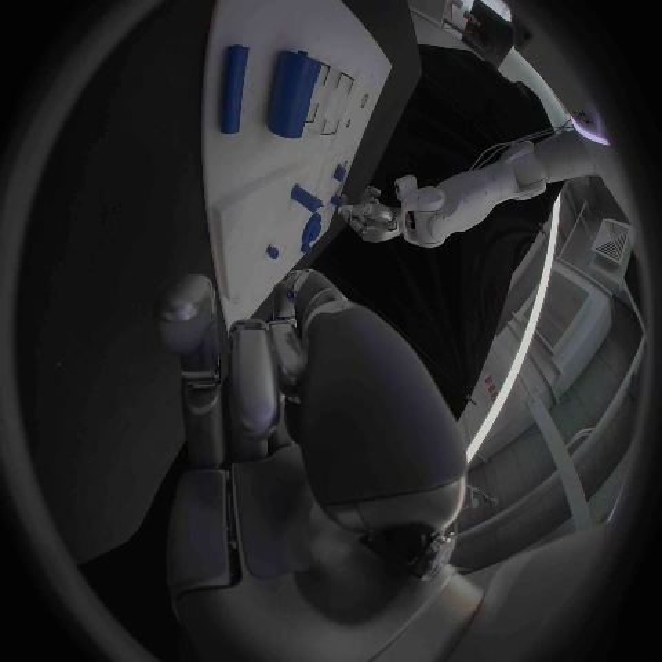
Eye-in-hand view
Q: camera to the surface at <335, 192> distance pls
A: About 40.0 cm.
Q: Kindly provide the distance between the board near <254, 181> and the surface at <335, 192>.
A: About 30.0 cm.
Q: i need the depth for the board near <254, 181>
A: About 15.6 cm.
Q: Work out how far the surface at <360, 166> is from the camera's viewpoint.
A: About 45.2 cm.
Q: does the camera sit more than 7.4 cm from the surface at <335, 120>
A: Yes.
